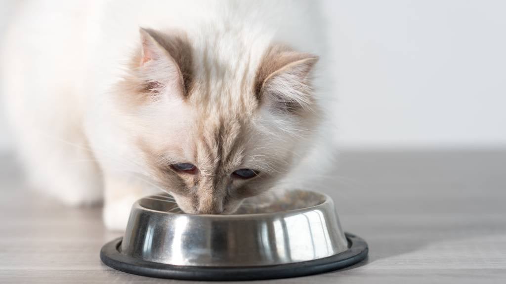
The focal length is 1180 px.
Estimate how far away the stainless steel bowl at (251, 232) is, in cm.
82.7
